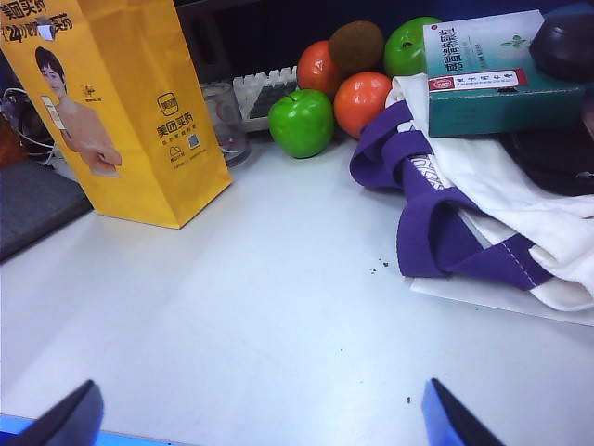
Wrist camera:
how far ahead along the gripper direction is the purple-and-white cloth seen at (465, 213) 18.1 centimetres
hmm, the purple-and-white cloth seen at (465, 213)... left of my hand or right? Right
